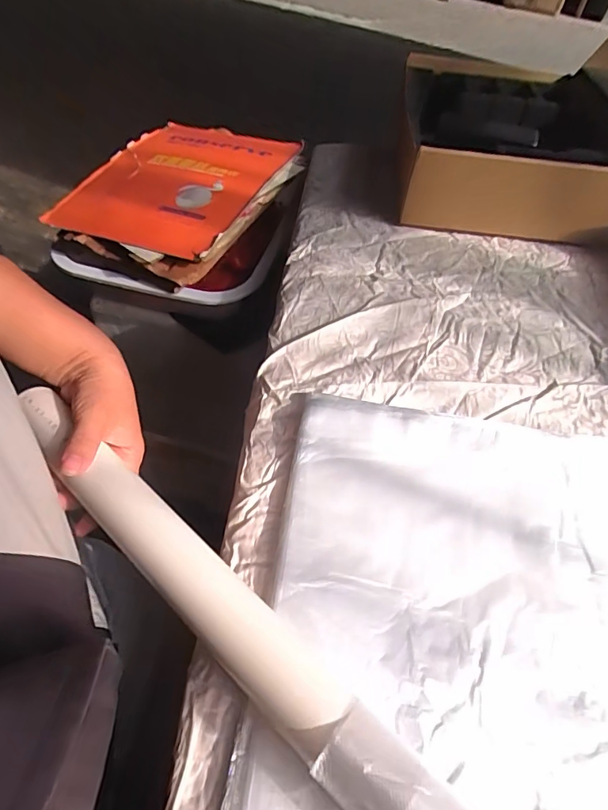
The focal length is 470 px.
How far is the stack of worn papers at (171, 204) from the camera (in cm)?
66.0
